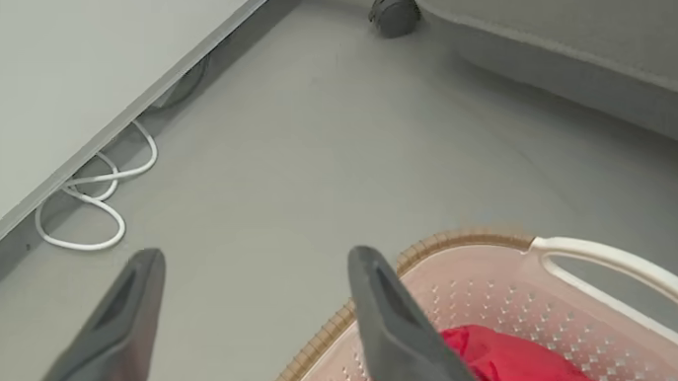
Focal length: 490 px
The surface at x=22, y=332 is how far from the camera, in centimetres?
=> Approximately 50.4 centimetres.
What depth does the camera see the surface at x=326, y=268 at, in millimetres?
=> Approximately 498 millimetres.
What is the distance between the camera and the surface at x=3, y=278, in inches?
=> Approximately 21.9 inches.
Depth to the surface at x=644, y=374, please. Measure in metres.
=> Approximately 0.308 metres.
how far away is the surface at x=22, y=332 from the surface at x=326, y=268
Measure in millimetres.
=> Approximately 364 millimetres.
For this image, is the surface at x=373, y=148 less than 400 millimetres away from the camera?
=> No.
